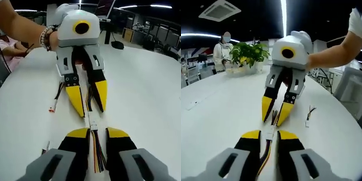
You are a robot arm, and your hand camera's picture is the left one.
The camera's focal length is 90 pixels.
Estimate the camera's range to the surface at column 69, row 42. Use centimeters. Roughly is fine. 15 cm
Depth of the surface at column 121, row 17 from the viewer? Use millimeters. 3501 mm
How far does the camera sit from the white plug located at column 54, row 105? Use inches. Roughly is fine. 7 in
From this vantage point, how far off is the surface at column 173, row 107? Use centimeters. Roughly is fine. 17 cm
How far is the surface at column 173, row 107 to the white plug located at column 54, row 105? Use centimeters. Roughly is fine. 29 cm
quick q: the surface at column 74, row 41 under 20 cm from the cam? yep
